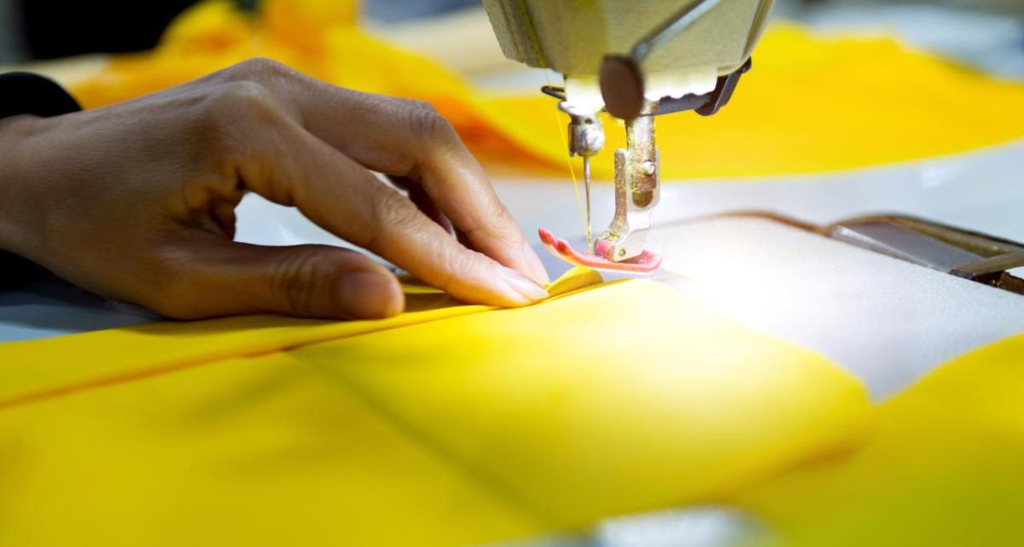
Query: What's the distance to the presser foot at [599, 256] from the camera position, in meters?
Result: 0.397 m
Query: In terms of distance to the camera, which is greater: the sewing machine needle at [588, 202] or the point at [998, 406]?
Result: the sewing machine needle at [588, 202]
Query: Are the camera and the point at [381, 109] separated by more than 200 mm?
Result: yes
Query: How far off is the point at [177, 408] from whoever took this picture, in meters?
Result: 0.344 m
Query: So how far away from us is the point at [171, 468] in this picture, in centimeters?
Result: 32.2 cm
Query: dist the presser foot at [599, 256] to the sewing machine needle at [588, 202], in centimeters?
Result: 1.9 cm
